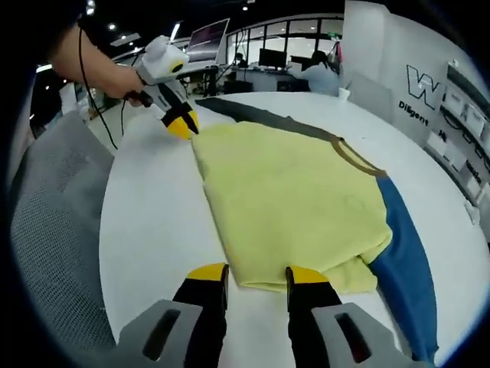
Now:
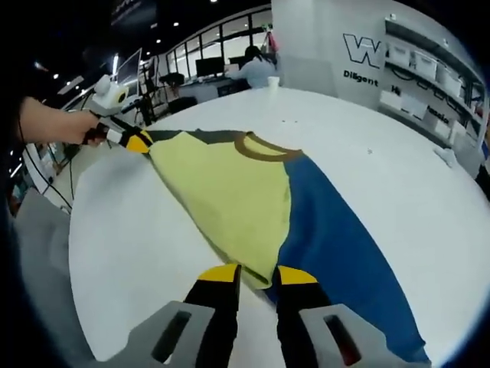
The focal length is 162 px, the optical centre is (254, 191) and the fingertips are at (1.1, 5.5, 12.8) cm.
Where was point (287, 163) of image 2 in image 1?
[378, 179]
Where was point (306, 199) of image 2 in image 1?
[394, 215]
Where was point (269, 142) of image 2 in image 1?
[359, 154]
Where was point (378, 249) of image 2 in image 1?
[428, 269]
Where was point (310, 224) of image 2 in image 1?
[398, 235]
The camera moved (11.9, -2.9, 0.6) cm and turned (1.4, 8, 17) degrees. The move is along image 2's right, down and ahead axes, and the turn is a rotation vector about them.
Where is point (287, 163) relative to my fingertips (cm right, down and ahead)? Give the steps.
Same point in image 1: (378, 179)
Lens distortion: too large to triangulate
Estimated depth ≈ 24.5 cm
Right of the camera ≈ 5.1 cm
Down from the camera ≈ -4.4 cm
From the fingertips = (right, down, depth) - fingertips = (5.1, -4.4, 24.5) - (1.1, 5.5, 12.8) = (4.0, -9.9, 11.7) cm
Between the fingers? no
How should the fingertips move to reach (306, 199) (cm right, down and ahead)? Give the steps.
Same point in image 1: (394, 215)
Lens distortion: too large to triangulate
Estimated depth ≈ 19.1 cm
Right of the camera ≈ 6.4 cm
Down from the camera ≈ 0.9 cm
From the fingertips = (right, down, depth) - fingertips = (6.4, 0.9, 19.1) - (1.1, 5.5, 12.8) = (5.3, -4.6, 6.3) cm
Between the fingers? no
